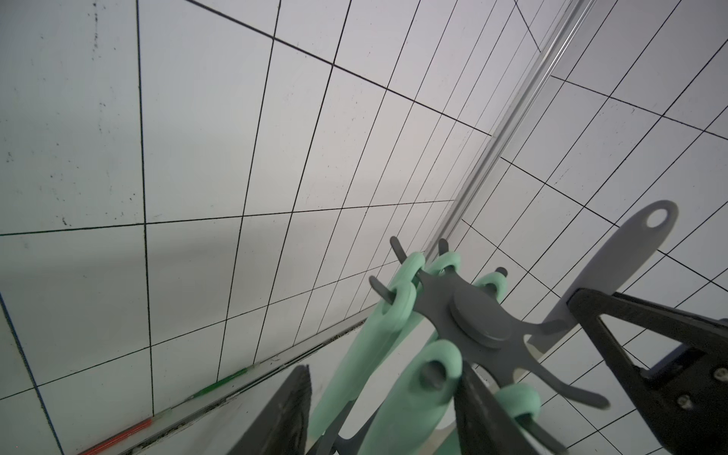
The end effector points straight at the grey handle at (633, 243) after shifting 15.2 centimeters right and 1.2 centimeters up.
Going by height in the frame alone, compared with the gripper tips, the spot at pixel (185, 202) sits higher.
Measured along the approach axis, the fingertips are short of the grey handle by 6.9 centimeters.
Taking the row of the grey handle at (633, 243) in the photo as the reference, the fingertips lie below it.
